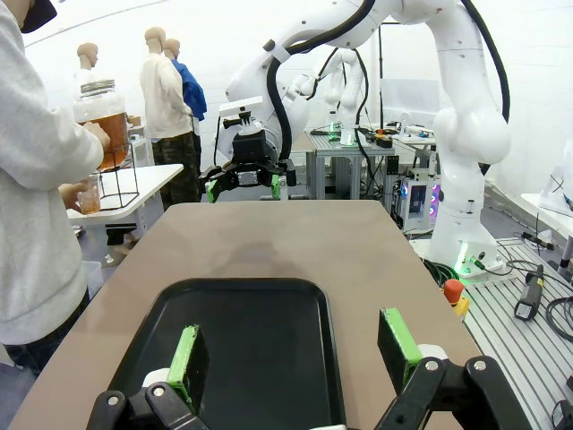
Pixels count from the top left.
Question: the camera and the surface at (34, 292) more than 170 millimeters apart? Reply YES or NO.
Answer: YES

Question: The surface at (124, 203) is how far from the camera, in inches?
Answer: Close to 34.7 inches.

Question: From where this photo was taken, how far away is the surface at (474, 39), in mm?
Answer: I'd estimate 498 millimeters.

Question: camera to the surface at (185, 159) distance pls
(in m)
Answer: About 2.208 meters.

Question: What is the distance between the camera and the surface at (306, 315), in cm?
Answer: About 45.3 centimeters from the camera.

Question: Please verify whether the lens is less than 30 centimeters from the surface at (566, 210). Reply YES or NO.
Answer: NO

